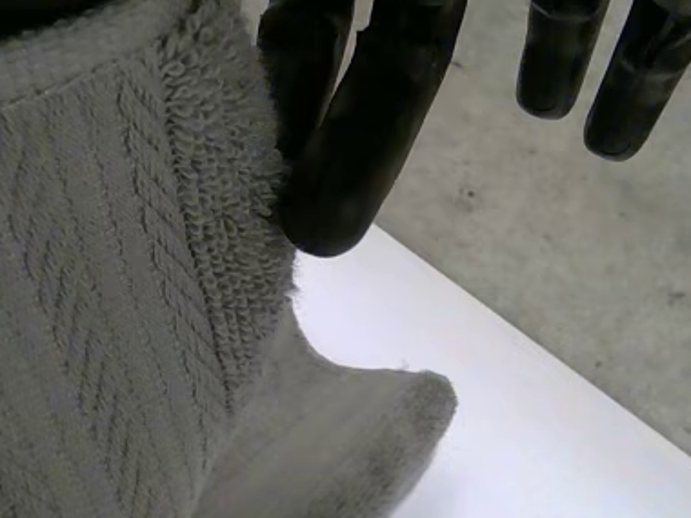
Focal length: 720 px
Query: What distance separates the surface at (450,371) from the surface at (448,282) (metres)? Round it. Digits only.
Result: 0.17
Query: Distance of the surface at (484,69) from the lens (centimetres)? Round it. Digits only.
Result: 66
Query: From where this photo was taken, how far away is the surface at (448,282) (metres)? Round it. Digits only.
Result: 0.69
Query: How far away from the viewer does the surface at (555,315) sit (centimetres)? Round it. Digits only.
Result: 67
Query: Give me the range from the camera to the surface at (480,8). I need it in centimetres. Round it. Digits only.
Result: 66
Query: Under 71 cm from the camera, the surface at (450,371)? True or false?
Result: True
